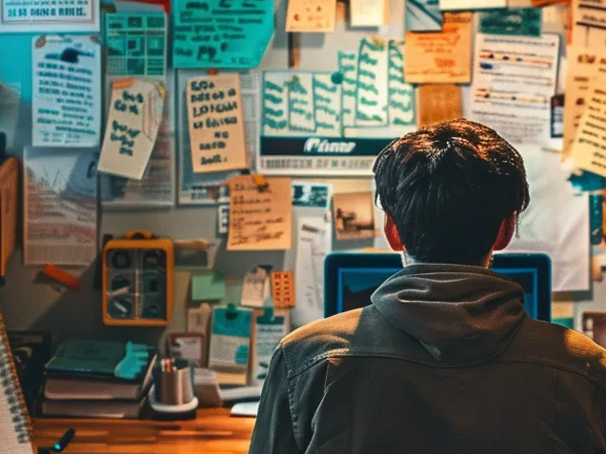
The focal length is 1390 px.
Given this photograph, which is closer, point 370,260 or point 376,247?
point 370,260

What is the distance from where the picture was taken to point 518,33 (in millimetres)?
2933

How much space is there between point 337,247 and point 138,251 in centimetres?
43

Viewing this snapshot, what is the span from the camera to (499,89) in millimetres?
2960

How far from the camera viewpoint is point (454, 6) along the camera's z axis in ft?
9.58

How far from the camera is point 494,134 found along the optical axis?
1724 millimetres

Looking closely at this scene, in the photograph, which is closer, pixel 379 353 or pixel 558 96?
pixel 379 353

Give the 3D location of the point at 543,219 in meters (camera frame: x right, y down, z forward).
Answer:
(0.53, -0.02, 3.00)

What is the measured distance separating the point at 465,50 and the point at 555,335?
137 cm

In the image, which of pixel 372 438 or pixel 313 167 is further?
pixel 313 167

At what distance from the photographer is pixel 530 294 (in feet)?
8.28

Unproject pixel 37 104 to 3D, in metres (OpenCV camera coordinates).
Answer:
(-0.56, -0.26, 3.04)

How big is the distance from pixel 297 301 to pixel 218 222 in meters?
0.25

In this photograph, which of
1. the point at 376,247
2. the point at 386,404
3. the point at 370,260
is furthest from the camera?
the point at 376,247

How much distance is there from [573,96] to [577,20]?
16cm

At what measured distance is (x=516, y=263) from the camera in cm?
251

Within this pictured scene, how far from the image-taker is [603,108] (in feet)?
9.63

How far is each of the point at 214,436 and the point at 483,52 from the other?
98 centimetres

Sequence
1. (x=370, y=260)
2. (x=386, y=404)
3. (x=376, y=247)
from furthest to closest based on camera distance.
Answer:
(x=376, y=247) → (x=370, y=260) → (x=386, y=404)

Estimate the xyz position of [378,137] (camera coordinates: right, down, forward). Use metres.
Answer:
(0.16, -0.19, 3.01)

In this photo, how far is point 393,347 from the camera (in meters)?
1.63

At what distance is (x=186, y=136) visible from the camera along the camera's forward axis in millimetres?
3042

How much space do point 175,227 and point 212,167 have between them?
0.52 feet
